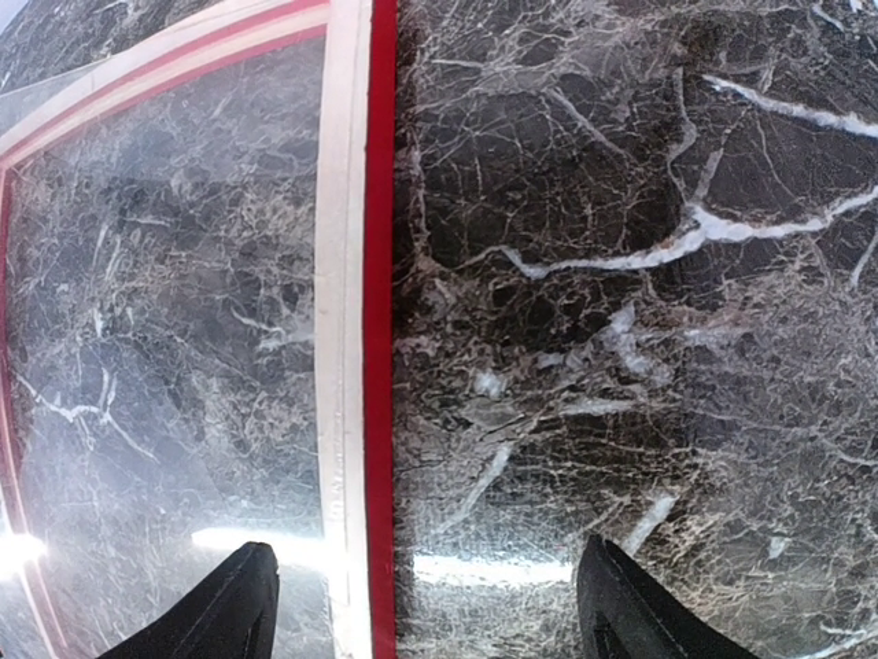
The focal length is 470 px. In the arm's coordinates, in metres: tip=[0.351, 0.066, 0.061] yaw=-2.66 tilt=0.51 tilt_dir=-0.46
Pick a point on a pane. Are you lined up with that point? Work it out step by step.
Pane: pixel (159, 267)
Spot straight below the gripper: (480, 489)
Offset right in the image ≈ -0.140 m
Offset up in the image ≈ 0.078 m
Image right, in the arm's axes = (cos(yaw), sin(yaw)) = (cos(-2.66), sin(-2.66)) = (-0.886, -0.463)
Image up, in the arm's axes = (-sin(yaw), cos(yaw)) = (0.463, -0.886)
Move = offset right · image right + offset up · image up = -0.140 · (-0.886, -0.463) + 0.078 · (0.463, -0.886) = (0.160, -0.004) m
Goal = tip + move = (0.351, 0.066) + (0.160, -0.004) = (0.511, 0.062) m
Length of the move = √(0.160² + (-0.004)²) = 0.160 m
Lined up (within 0.02 m)? 0.160 ≥ 0.02, so no
